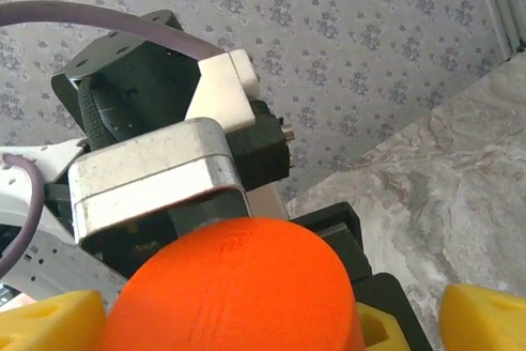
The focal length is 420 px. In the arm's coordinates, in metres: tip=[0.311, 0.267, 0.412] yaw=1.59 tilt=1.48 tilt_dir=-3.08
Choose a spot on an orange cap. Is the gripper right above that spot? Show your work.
Orange cap: at (240, 315)
Spot straight below the gripper: (273, 307)
Error right in the picture ≈ 0.002 m
Error up in the picture ≈ -0.013 m
Picture right, in the arm's axes = (cos(yaw), sin(yaw)) = (cos(1.59), sin(1.59)) = (-0.019, 1.000)
Picture up, in the arm's axes = (-sin(yaw), cos(yaw)) = (-1.000, -0.019)
Move = error right · picture right + error up · picture up = 0.002 · (-0.019, 1.000) + (-0.013) · (-1.000, -0.019) = (0.013, 0.002) m
Goal = tip + move = (0.311, 0.267) + (0.013, 0.002) = (0.324, 0.269) m
Distance to move = √(0.013² + 0.002²) = 0.013 m
Lined up (within 0.02 m)? 0.013 < 0.02, so yes
